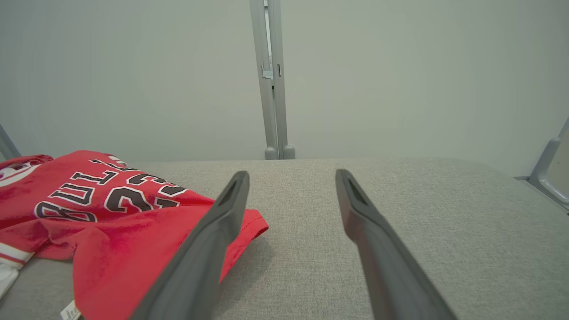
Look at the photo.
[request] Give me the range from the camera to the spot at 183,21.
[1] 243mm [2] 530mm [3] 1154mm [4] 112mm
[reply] [2] 530mm
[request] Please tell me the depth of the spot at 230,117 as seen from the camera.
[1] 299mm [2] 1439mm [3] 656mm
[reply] [3] 656mm
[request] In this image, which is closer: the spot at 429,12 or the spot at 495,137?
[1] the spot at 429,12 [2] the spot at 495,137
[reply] [1] the spot at 429,12
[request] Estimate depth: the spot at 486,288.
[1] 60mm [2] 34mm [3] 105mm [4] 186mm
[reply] [4] 186mm
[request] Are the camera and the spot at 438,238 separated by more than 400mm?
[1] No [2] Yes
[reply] [1] No
